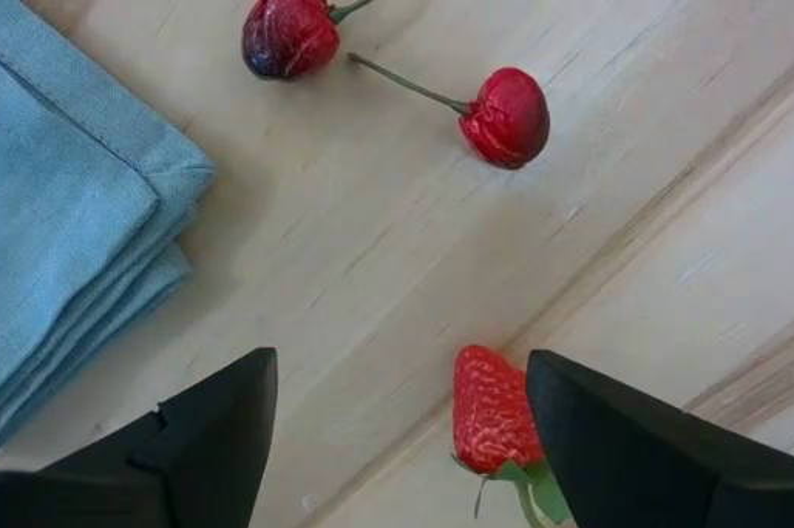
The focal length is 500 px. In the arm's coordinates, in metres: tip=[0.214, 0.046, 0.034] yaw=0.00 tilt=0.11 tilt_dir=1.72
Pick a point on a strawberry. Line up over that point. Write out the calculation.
Strawberry: pixel (485, 408)
Spot straight below the gripper: (395, 317)
Offset right in the image ≈ 0.022 m
Offset up in the image ≈ -0.018 m
Image right, in the arm's axes = (cos(yaw), sin(yaw)) = (cos(0.00), sin(0.00)) = (1.000, 0.000)
Image up, in the arm's axes = (-sin(yaw), cos(yaw)) = (0.000, 1.000)
Move = offset right × image right + offset up × image up = 0.022 × (1.000, 0.000) + (-0.018) × (0.000, 1.000) = (0.022, -0.018) m
Goal = tip + move = (0.214, 0.046) + (0.022, -0.018) = (0.236, 0.028) m
Distance to move = √(0.022² + (-0.018)²) = 0.028 m
Already lined up (within 0.02 m)? 0.028 ≥ 0.02, so no
